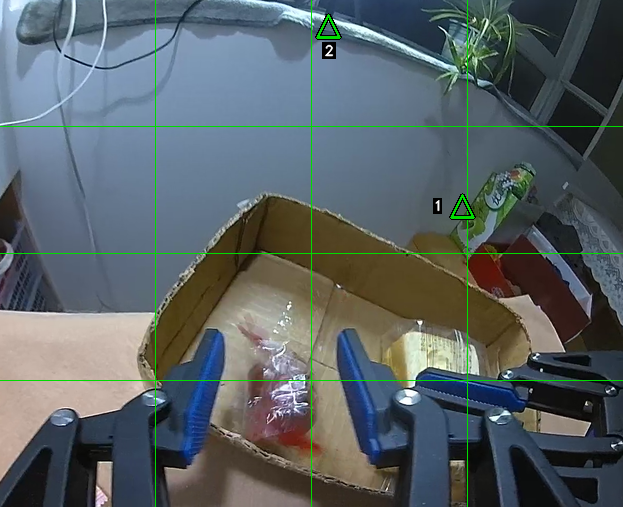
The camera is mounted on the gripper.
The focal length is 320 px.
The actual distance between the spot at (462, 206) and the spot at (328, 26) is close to 0.623 m.
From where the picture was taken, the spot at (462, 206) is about 0.832 m away.
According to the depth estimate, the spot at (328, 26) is 0.410 m from the camera.
